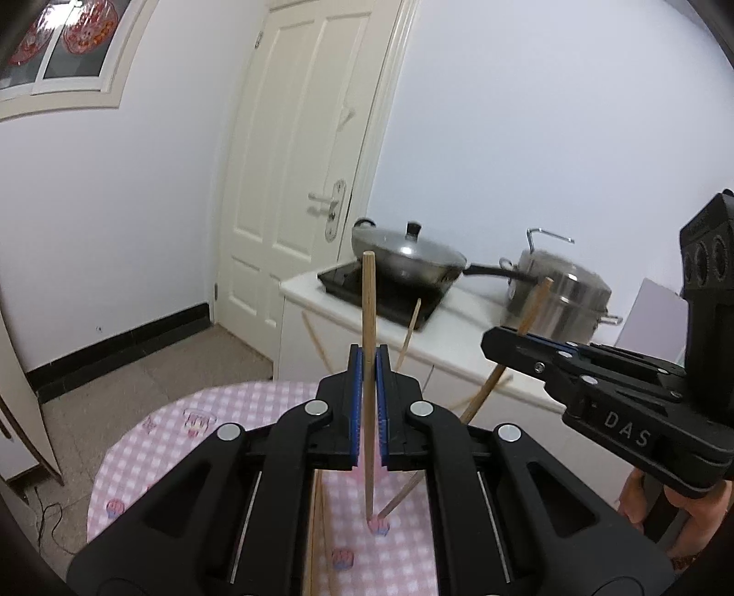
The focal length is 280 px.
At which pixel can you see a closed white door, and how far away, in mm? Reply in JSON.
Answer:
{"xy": [302, 138], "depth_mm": 1100}

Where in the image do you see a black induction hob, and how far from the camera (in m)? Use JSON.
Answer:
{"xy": [394, 297], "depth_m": 0.652}

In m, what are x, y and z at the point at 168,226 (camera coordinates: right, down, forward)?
(-1.090, -0.307, 1.234)

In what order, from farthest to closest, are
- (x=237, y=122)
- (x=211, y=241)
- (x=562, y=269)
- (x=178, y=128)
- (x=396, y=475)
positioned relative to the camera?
(x=211, y=241)
(x=237, y=122)
(x=178, y=128)
(x=562, y=269)
(x=396, y=475)

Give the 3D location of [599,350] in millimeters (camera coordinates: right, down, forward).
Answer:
(134, 40, 121)

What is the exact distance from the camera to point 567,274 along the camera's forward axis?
508mm

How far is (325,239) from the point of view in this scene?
3.788 ft

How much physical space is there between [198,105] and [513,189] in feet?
5.042

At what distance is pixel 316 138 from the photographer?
3.507ft

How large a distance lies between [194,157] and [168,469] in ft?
4.964

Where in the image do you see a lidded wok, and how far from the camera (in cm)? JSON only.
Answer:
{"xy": [406, 259], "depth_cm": 62.2}

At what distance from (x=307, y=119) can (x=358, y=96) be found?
0.258 meters

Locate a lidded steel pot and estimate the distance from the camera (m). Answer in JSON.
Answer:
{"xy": [559, 298], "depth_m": 0.523}

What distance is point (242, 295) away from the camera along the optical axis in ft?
4.872

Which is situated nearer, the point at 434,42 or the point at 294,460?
the point at 294,460

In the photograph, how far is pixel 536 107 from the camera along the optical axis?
0.695 meters

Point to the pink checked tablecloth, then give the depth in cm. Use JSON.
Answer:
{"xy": [183, 427], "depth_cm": 30.1}

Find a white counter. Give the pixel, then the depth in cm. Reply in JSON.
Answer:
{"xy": [458, 317], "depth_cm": 73.2}

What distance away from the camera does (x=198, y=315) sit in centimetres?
160.1

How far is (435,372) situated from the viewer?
1.752 feet

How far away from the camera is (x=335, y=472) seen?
0.315 m

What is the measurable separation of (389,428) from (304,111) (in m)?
1.304

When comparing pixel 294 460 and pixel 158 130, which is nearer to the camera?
pixel 294 460
